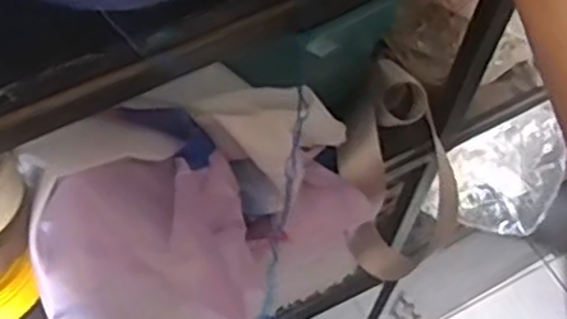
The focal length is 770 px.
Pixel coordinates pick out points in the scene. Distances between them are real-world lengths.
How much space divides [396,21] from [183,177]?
0.234 m

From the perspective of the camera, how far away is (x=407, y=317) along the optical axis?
1.162 metres

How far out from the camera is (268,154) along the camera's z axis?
0.522 metres

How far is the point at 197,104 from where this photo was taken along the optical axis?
0.524 metres

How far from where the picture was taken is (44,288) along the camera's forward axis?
1.614ft

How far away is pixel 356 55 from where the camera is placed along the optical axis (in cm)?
62.3

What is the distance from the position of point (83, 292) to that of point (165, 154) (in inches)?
4.19

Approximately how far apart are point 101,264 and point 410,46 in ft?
0.997

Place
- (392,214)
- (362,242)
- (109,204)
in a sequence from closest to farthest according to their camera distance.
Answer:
(109,204) → (362,242) → (392,214)

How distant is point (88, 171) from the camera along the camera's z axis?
0.482m

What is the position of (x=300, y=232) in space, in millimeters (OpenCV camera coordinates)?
(13, 55, 583)

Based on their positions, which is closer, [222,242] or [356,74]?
[222,242]

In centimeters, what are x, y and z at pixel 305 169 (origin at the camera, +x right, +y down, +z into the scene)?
(1.6, 0.8, 56.7)

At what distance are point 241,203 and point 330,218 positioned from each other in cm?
6.9

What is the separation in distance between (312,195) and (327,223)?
2.5 cm

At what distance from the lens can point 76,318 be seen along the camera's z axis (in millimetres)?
517

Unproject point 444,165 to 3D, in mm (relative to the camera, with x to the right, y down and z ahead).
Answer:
(136, 5, 651)

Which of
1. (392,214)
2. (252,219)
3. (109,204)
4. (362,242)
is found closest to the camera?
(109,204)

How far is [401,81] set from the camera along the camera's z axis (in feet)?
2.073

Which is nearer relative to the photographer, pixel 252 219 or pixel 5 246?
pixel 5 246

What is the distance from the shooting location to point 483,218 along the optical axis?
882 mm

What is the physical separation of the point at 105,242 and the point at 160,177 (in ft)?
0.203

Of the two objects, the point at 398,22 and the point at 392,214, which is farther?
the point at 392,214
